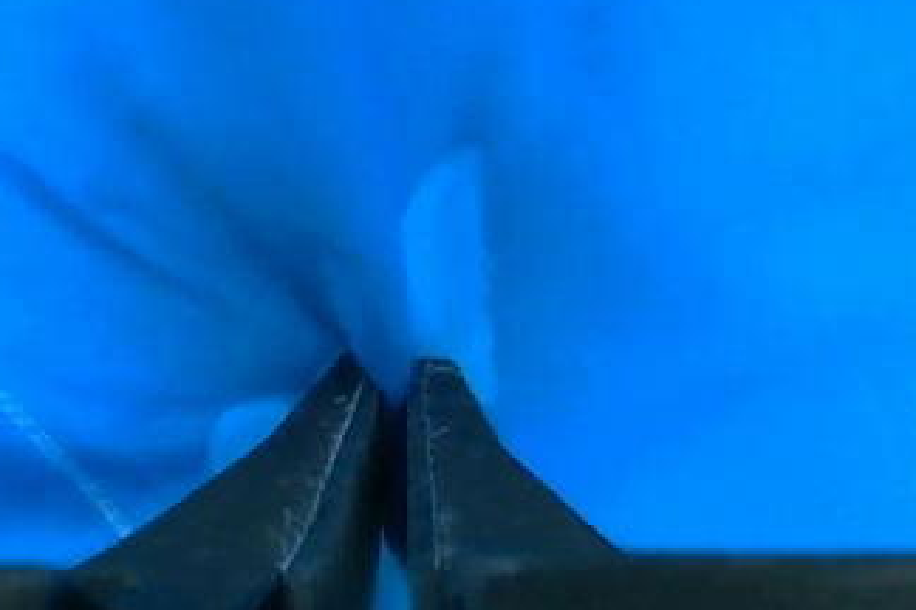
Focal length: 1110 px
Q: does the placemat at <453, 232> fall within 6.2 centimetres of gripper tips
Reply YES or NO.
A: YES
